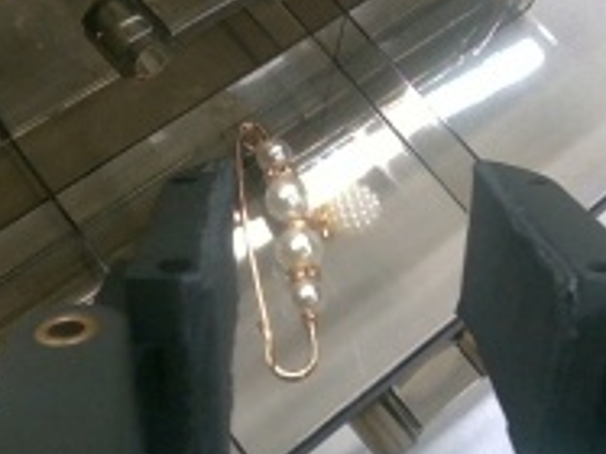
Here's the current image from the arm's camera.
Is point (98, 8) farther from the camera than point (72, 270)? Write 1 for yes and 0 for no.
0
how about point (325, 342), is it farther than 40 centimeters from the camera
Write 1 for yes and 0 for no.
0
Depth to point (396, 63), please.
roughly 19.3 centimeters
I need the actual distance from point (98, 8) to point (325, 342), not the on-screen one.
roughly 9.9 centimeters
Estimate the distance between the camera and point (328, 154).
roughly 19.8 centimeters
